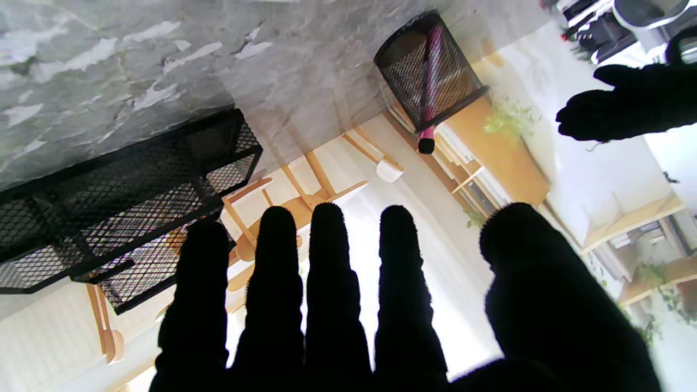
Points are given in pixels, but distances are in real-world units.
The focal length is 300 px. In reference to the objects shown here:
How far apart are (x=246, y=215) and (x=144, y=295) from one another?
0.974ft

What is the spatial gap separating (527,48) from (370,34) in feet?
2.404

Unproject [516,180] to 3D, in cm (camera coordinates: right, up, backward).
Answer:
(38.2, 3.9, -64.5)

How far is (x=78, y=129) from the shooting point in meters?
0.167

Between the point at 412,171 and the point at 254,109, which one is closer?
the point at 254,109

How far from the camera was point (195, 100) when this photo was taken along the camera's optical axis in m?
0.208

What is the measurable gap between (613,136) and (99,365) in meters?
0.672

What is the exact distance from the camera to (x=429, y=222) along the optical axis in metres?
0.563

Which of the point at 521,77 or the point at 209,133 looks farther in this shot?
the point at 521,77

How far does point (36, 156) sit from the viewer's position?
0.546 ft

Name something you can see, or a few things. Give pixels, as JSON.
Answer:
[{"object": "black mesh pen cup", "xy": [430, 70]}, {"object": "black mesh desk organizer", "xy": [120, 196]}]

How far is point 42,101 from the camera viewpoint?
13.6 cm

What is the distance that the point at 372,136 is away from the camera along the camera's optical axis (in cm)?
61.9

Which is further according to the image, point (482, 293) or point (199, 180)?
point (482, 293)

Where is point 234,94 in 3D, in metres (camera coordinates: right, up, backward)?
(-0.083, 0.080, -0.230)

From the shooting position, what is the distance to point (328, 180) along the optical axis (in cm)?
56.6

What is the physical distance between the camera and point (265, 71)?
0.226 metres

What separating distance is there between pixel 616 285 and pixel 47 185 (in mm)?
981
